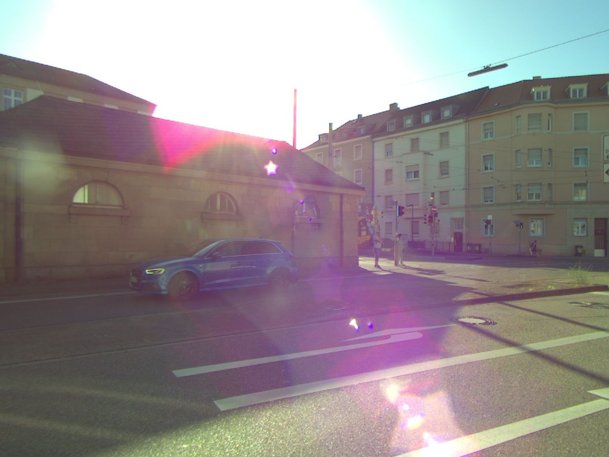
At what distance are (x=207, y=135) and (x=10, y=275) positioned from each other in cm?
873

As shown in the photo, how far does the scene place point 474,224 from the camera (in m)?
47.2

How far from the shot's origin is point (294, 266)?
11761 mm

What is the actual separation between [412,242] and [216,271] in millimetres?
37507

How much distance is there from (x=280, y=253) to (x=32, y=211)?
7156 millimetres

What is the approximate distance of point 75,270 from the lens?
13.1 meters

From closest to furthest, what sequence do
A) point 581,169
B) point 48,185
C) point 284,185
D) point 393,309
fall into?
point 393,309 < point 48,185 < point 284,185 < point 581,169

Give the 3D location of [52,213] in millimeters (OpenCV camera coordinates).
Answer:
(-7294, -404, 12733)

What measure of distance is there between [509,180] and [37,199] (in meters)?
43.2

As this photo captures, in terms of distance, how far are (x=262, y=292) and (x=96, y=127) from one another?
8511mm

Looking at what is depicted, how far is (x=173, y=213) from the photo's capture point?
1514 cm

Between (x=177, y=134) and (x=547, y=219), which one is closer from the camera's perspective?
(x=177, y=134)

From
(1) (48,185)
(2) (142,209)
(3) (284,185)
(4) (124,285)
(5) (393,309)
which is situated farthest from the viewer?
(3) (284,185)

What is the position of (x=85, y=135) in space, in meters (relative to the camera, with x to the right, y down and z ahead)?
(-6.94, -2.83, 13.93)

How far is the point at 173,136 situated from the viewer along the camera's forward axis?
16559 mm

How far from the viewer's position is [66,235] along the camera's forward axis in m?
13.0

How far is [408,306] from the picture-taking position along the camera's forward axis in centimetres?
842

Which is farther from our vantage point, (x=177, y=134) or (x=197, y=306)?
(x=177, y=134)

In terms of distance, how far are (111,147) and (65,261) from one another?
366cm

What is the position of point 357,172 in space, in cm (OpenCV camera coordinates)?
(754, -762, 6068)

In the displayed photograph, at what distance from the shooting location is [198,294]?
34.3ft

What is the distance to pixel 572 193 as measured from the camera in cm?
4277

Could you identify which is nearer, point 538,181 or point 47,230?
point 47,230
